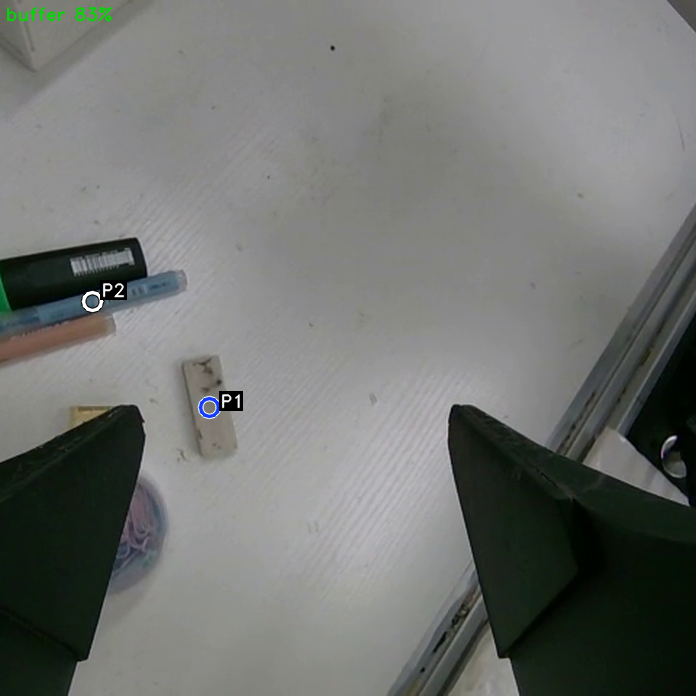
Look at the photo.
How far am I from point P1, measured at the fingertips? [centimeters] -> 17.3 cm
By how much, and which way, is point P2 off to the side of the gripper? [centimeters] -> 11.3 cm to the left
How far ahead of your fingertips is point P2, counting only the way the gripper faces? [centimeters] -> 13.4 cm
